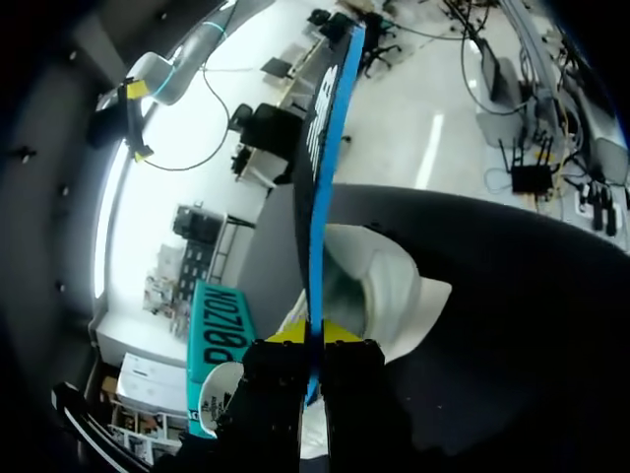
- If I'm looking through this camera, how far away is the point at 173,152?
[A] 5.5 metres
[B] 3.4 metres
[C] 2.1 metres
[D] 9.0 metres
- [C]
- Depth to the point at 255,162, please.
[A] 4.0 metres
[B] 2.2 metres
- [B]
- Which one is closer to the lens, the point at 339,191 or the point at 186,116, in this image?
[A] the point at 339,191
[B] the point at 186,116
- [A]
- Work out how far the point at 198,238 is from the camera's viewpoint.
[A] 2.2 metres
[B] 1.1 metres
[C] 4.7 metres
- [A]
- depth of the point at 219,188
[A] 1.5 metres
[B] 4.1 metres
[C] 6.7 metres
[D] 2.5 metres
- [D]
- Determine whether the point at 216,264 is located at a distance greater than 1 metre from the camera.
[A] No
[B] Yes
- [B]
